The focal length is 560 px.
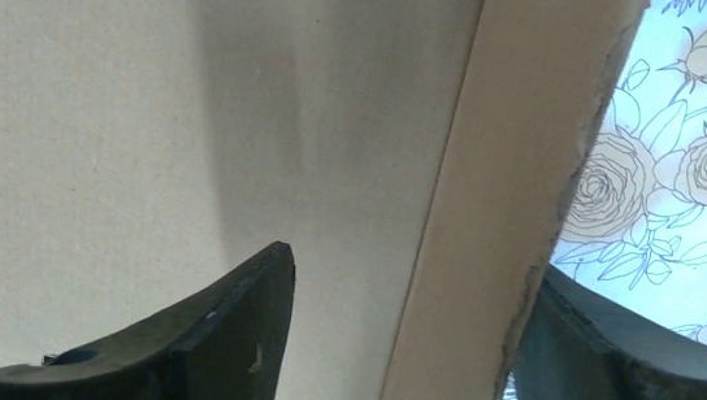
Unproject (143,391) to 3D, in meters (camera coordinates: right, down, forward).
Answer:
(-0.024, 0.022, 0.066)

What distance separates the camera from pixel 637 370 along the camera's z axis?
0.064m

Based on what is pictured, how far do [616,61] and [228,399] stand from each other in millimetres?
86

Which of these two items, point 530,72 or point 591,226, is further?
point 591,226

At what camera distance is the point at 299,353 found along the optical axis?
0.655ft

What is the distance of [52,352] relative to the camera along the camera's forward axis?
8.24 inches

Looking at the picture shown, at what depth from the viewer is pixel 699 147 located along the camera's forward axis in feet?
0.586

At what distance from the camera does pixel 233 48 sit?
0.548ft

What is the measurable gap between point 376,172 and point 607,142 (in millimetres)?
79

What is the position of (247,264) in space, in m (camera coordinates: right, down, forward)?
(-0.023, 0.014, 0.127)

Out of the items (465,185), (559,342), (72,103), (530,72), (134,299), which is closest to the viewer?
(559,342)

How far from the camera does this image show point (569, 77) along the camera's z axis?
0.101 metres

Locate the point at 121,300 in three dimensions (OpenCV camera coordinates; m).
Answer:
(-0.079, 0.034, 0.200)

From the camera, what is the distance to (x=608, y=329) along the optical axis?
84mm

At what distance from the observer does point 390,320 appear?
7.67 inches

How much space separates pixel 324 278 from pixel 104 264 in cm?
7.4

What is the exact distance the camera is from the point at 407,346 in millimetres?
182

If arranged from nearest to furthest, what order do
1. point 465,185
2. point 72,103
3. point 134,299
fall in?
point 465,185 → point 72,103 → point 134,299

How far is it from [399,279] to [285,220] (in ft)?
0.141

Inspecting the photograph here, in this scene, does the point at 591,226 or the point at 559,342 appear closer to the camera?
the point at 559,342

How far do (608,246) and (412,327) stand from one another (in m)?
0.079

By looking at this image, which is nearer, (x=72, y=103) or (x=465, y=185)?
(x=465, y=185)

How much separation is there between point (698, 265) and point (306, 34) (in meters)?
0.159
